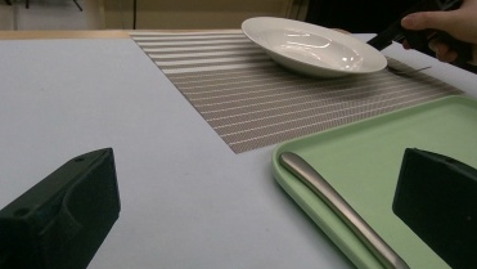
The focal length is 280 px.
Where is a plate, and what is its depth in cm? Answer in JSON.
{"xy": [318, 52], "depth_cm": 46.1}
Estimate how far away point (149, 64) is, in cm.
33.8
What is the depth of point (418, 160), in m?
0.087
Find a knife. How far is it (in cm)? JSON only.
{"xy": [291, 161], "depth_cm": 21.9}
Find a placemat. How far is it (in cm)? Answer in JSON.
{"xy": [265, 104], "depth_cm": 30.7}
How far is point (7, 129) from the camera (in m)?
0.212
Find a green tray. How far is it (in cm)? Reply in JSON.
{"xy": [448, 126], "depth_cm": 33.3}
